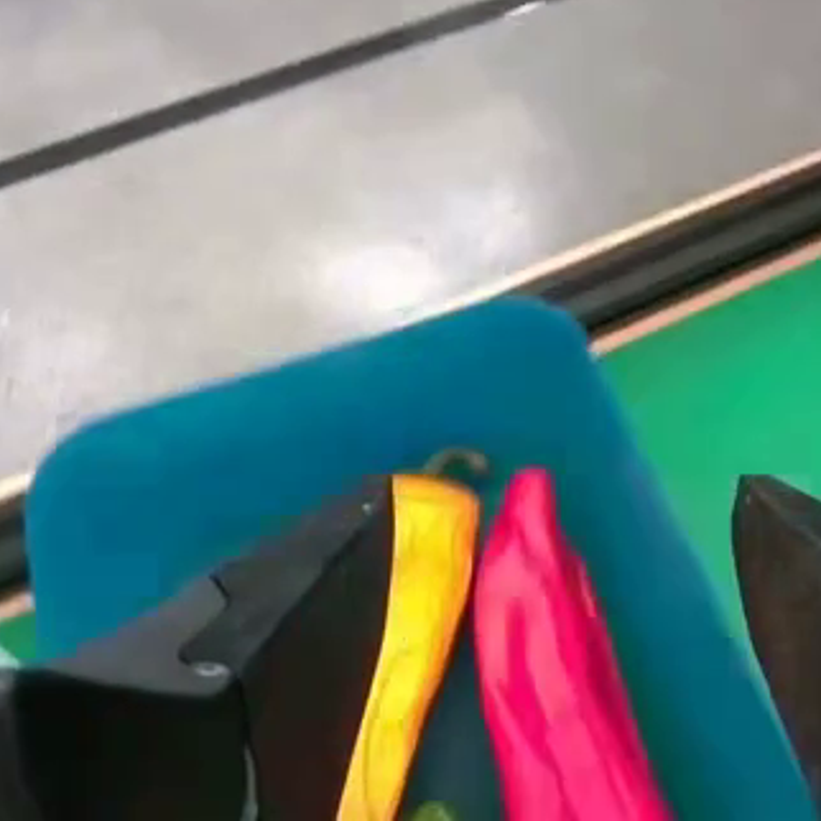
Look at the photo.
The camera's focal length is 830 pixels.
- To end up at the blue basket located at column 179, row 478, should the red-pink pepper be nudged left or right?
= left
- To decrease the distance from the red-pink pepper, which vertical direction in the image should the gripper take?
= down
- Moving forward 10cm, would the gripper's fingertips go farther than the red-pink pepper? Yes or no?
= yes
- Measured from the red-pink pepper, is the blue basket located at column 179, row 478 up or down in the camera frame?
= up
